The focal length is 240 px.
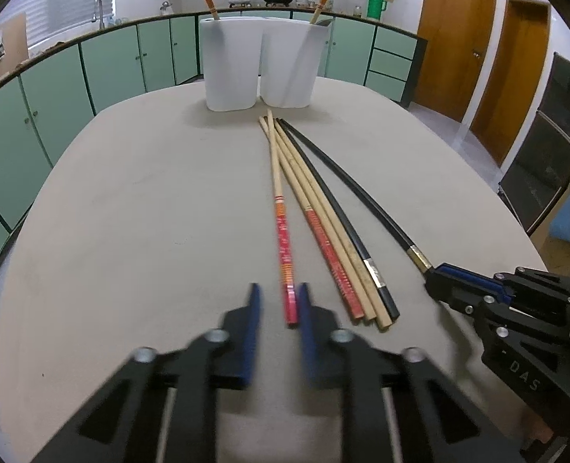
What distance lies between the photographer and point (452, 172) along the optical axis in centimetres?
23.1

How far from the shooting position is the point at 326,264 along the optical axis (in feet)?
0.456

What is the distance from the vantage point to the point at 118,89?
108.4cm

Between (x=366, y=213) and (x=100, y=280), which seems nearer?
(x=100, y=280)

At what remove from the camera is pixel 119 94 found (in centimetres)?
110.7

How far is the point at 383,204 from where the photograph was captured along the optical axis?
17.8 centimetres

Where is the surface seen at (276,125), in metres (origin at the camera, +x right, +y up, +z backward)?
(-0.008, 0.115, -0.240)

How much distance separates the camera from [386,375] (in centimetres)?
6.3

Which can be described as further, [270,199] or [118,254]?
[270,199]

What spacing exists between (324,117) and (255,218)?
190 millimetres

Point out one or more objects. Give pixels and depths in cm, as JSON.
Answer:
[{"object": "red-handled chopstick", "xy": [283, 228], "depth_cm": 14.9}]

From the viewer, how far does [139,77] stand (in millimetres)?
1215

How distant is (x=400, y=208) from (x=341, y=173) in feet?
0.187

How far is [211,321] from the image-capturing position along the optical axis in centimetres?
11.1

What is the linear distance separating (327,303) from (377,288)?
0.031m

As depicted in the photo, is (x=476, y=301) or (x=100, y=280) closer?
(x=476, y=301)

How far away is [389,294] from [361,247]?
3.5cm

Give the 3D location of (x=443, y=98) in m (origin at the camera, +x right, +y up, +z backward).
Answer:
(1.850, 1.543, -1.998)
